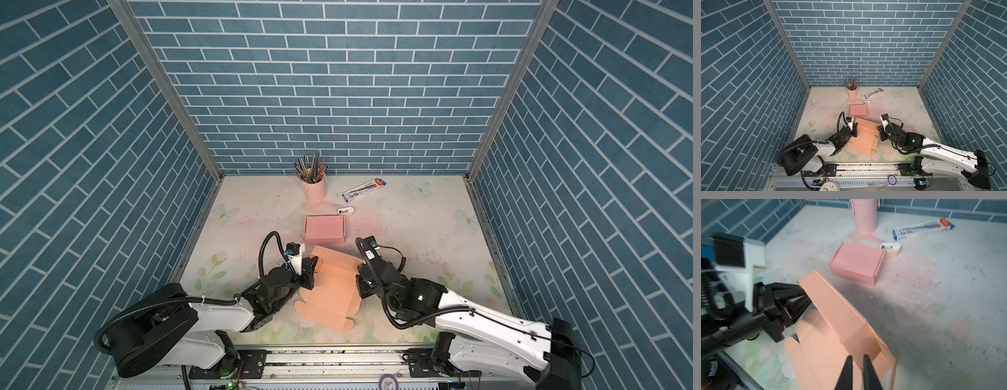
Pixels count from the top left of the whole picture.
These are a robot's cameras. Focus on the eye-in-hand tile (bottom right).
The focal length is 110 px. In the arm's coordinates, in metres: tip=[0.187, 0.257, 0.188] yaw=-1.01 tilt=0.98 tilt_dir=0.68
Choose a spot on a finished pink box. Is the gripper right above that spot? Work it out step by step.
Finished pink box: pixel (858, 263)
Where the gripper would land: (861, 361)
Offset right in the image: about -0.013 m
Offset up in the image: about 0.242 m
Image right, in the arm's axes = (cos(yaw), sin(yaw)) = (cos(-1.01), sin(-1.01)) = (0.532, -0.847)
Image up, in the arm's axes = (-sin(yaw), cos(yaw)) = (0.847, 0.532)
Move = offset right * image right + offset up * image up = -0.013 * (0.532, -0.847) + 0.242 * (0.847, 0.532) = (0.198, 0.140) m
Goal = tip + move = (0.187, 0.257) + (0.198, 0.140) = (0.385, 0.397) m
Distance to move = sqrt(0.198^2 + 0.140^2) = 0.242 m
Lined up (within 0.02 m)? 0.242 >= 0.02, so no
